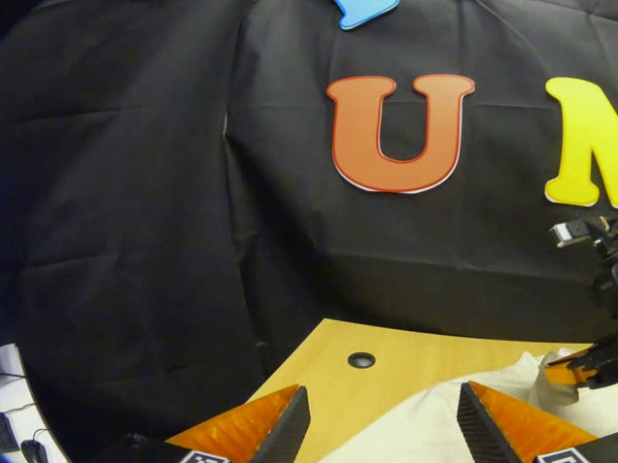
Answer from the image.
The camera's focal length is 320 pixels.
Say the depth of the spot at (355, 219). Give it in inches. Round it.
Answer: 26 inches
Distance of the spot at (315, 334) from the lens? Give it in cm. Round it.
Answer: 63 centimetres
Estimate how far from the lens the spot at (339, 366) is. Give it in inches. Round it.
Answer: 20 inches
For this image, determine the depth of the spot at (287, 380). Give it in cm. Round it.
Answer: 47 centimetres
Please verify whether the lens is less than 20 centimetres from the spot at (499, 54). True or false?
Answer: false
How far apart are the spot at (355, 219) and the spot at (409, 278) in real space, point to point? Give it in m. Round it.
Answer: 0.19 metres
